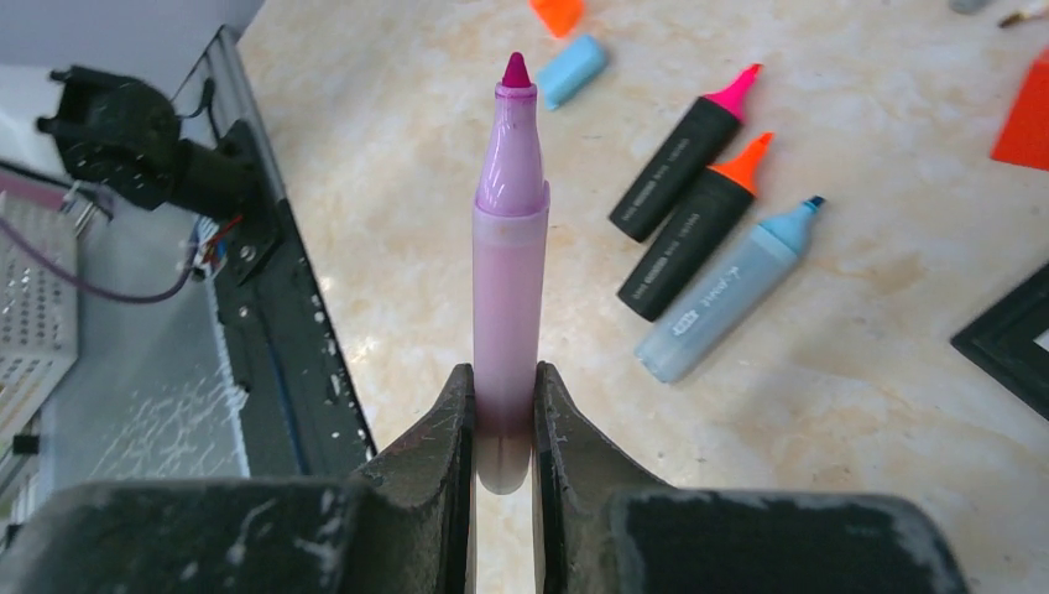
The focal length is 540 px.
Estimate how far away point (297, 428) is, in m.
0.391
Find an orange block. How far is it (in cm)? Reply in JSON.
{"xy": [1021, 149], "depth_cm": 19.1}
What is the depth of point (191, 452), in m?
0.460
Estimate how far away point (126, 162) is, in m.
0.411
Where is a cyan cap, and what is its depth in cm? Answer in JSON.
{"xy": [577, 64], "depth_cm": 30.4}
